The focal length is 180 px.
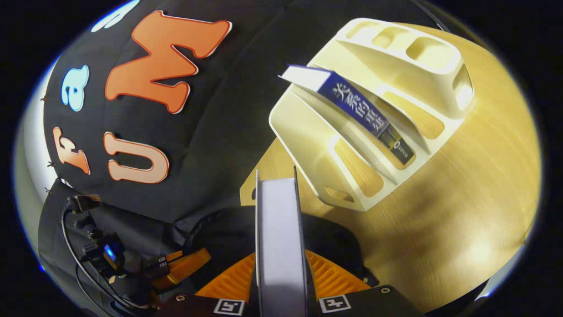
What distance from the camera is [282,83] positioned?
544 millimetres

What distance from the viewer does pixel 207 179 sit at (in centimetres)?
75.7

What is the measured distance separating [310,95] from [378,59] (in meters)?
0.169

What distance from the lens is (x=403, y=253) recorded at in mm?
204

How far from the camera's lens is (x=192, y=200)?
820 mm

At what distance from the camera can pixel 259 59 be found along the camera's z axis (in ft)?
1.501

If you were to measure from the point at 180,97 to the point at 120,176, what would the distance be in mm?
545

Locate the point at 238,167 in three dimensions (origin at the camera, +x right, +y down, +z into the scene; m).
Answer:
(-0.190, 0.045, 0.769)

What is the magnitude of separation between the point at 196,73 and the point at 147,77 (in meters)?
0.151

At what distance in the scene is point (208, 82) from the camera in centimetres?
45.5

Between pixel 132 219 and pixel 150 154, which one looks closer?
pixel 150 154

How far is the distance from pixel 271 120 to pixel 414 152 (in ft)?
0.936

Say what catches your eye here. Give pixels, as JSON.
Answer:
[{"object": "tabletop", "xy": [461, 211]}]

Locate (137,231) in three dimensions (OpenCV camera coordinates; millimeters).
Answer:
(-888, 479, 738)

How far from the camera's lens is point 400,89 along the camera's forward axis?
300 millimetres

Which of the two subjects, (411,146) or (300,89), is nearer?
(411,146)

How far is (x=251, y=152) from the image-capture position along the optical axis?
0.730m

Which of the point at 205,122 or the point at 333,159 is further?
the point at 205,122
